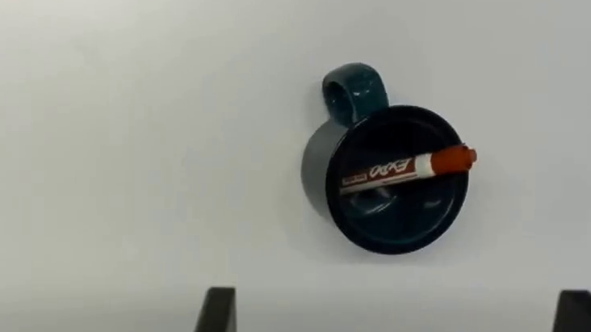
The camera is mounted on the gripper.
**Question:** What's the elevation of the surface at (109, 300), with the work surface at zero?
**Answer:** ~0.000 m.

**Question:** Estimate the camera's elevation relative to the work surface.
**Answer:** ~0.465 m.

